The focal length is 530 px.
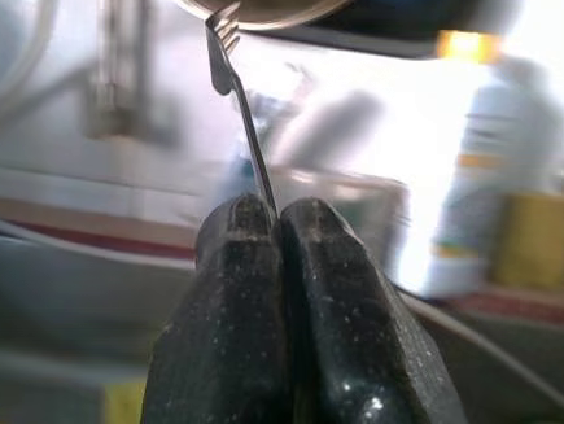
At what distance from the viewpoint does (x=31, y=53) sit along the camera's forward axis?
533 millimetres

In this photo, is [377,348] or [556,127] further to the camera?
[556,127]

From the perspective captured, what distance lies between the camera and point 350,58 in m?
0.519

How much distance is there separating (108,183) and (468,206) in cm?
36.9

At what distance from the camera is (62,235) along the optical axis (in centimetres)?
50.6

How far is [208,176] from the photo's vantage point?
19.72 inches

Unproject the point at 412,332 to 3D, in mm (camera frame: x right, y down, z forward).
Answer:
(16, 15, 66)

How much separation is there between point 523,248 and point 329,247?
0.498 metres

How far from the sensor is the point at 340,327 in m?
0.063

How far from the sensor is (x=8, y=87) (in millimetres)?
543

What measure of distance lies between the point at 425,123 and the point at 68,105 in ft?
1.207

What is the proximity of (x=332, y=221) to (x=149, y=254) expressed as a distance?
0.429 m

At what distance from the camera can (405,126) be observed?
534mm

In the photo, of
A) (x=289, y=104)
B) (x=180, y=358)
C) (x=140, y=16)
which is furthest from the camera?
(x=140, y=16)

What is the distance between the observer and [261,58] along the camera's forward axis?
523mm

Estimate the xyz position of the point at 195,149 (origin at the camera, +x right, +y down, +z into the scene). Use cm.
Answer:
(-9.3, -6.7, 55.3)

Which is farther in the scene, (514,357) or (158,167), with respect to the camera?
(158,167)

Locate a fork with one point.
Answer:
(222, 69)
